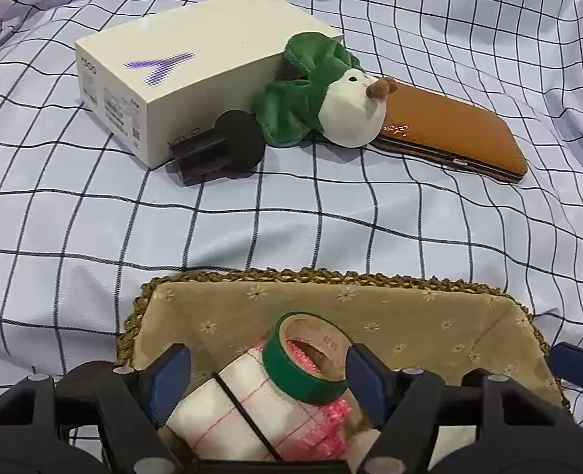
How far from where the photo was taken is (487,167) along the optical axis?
0.29 m

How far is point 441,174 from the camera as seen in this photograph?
10.67 inches

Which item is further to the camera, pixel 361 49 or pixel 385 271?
pixel 361 49

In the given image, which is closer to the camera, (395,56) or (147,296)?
(147,296)

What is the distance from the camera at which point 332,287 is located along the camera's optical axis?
0.20m

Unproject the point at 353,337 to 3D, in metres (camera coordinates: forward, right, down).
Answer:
(0.220, 0.036, 0.058)

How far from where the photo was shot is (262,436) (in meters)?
0.17

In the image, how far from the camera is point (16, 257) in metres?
0.18

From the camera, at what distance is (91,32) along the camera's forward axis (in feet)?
0.98

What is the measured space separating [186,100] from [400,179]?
0.15 meters

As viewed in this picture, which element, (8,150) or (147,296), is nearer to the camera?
(147,296)

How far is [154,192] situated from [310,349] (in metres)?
0.13

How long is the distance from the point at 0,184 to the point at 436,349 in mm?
305

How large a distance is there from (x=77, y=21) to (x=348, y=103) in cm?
28.2

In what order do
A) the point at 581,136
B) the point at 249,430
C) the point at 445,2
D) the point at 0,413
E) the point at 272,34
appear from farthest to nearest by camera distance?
the point at 445,2 > the point at 581,136 > the point at 272,34 > the point at 249,430 > the point at 0,413

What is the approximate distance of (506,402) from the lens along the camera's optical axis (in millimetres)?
81

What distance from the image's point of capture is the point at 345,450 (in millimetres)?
179

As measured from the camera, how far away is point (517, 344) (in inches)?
8.28

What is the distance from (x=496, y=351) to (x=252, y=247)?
170 mm

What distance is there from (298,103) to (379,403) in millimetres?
198

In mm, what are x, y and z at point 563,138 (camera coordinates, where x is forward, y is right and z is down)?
(383, 331, -124)

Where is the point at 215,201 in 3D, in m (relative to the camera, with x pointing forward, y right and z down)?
(0.222, -0.043, -0.021)

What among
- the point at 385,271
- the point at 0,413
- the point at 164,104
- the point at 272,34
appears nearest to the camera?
the point at 0,413
